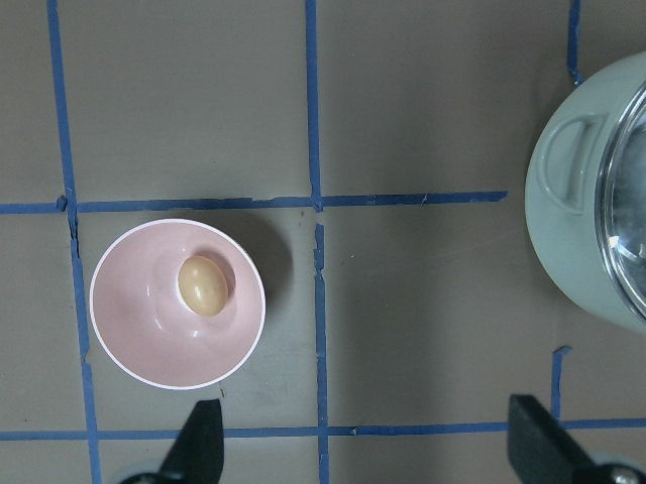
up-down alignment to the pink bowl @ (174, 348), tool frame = 73 millimeters down
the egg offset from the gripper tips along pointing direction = 267 millimeters
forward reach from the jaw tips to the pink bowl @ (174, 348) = 282 millimeters
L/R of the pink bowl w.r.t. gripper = left
